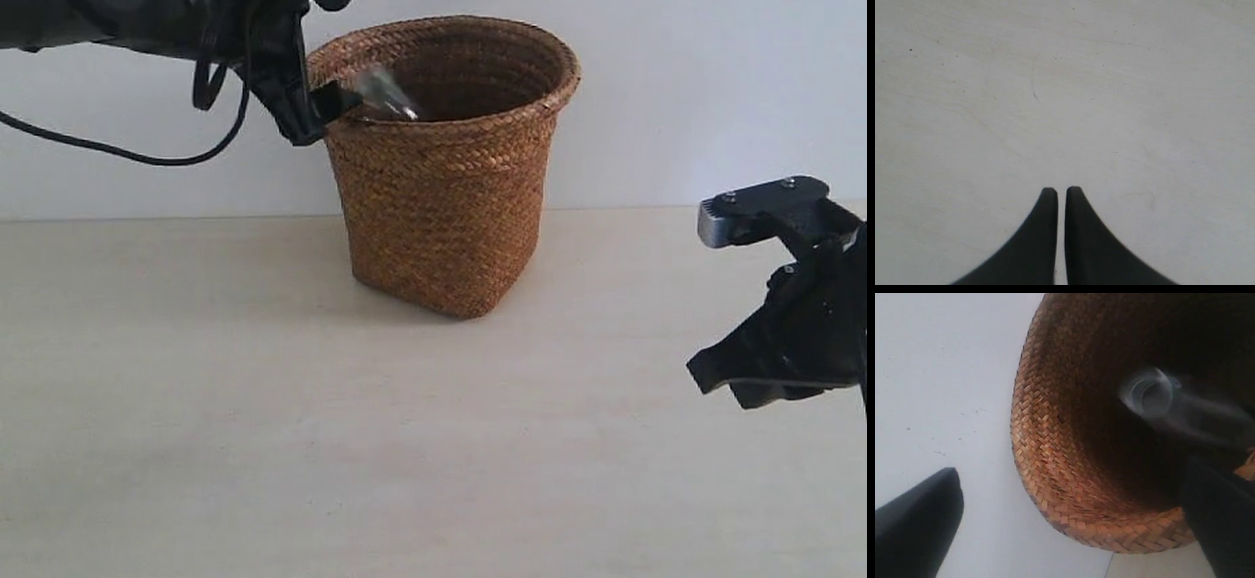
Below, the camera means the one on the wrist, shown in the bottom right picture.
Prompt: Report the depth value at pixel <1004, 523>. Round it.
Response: Around 12 inches.

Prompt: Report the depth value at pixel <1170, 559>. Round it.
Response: Around 14 inches.

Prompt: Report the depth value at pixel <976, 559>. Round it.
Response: Around 11 inches.

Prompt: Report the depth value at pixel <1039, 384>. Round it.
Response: Around 12 inches.

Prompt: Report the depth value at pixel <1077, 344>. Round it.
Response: Around 12 inches.

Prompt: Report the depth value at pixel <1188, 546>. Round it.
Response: Around 14 inches.

